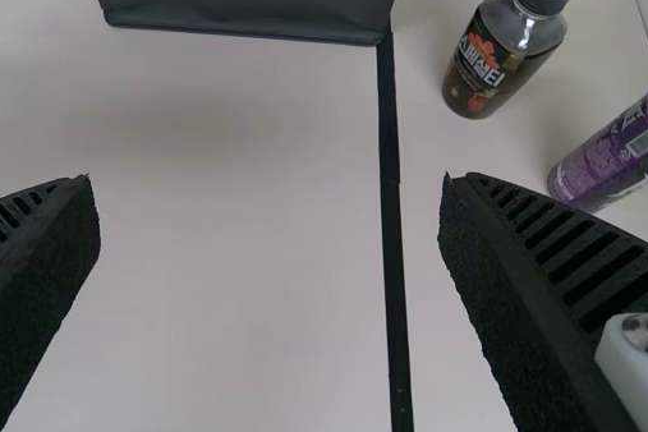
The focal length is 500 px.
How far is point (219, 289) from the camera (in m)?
0.42
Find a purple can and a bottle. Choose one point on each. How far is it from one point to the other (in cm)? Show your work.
Purple can: pixel (624, 152), depth ≈ 38.4 cm
Bottle: pixel (506, 42), depth ≈ 40.9 cm
Offset across the image ≈ 12.2 cm
Depth offset = 40.9 − 38.4 = 2.5 cm
Distance = √(offset across the image² + depth offset²) = √(12.2² + 2.5²) = 12.5 cm
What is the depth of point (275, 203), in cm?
45.8
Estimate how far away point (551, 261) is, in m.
0.08
